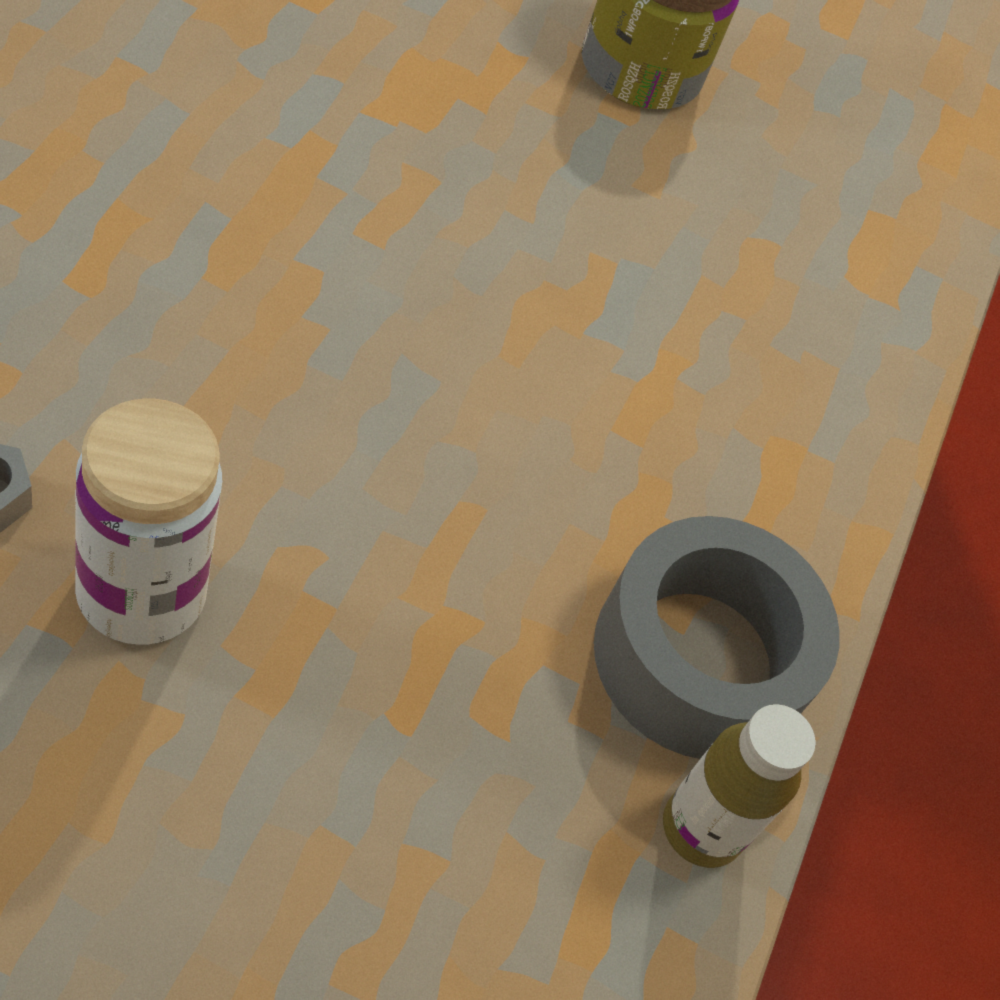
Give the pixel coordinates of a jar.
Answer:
(146, 520)

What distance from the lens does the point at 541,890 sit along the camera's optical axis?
2.460 feet

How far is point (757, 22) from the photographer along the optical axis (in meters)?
1.125

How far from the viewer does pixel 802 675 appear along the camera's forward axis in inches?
30.97

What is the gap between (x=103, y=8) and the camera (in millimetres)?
994

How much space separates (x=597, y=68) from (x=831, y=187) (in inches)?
6.69

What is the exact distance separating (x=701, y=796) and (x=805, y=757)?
0.198 feet

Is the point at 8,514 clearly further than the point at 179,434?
Yes

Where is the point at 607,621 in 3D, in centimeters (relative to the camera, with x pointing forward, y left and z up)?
(80.5, -5.3, -6.0)

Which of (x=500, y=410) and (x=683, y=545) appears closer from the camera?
(x=683, y=545)

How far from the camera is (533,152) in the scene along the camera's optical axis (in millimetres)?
1008

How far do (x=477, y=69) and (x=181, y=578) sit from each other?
1.505 ft

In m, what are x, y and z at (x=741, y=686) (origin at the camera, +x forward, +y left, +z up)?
(0.776, -0.116, -0.089)

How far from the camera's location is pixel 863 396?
3.145 feet

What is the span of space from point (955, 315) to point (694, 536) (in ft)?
0.987

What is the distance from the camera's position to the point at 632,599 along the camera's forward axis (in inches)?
31.06

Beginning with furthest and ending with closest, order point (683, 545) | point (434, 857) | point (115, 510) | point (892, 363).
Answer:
1. point (892, 363)
2. point (683, 545)
3. point (434, 857)
4. point (115, 510)

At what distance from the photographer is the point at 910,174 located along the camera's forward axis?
1074 mm
